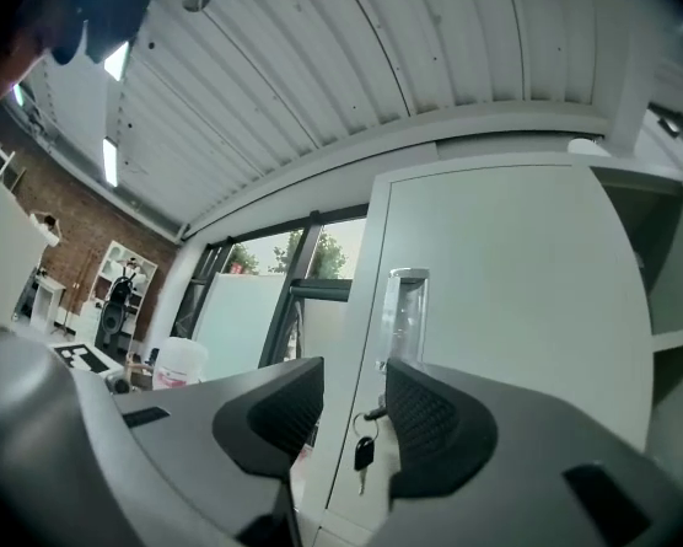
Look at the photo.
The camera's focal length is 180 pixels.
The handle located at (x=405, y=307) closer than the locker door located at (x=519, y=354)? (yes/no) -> no
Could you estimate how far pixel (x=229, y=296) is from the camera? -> I'd estimate 74.3 inches.
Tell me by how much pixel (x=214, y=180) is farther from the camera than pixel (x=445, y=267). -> Approximately 65.2 inches.
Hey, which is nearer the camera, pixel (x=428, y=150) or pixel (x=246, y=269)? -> That's pixel (x=428, y=150).
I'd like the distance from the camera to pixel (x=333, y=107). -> About 38.4 inches from the camera.
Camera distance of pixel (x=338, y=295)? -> I'd say 43.5 inches.
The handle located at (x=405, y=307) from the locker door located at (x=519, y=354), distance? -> roughly 4.3 inches
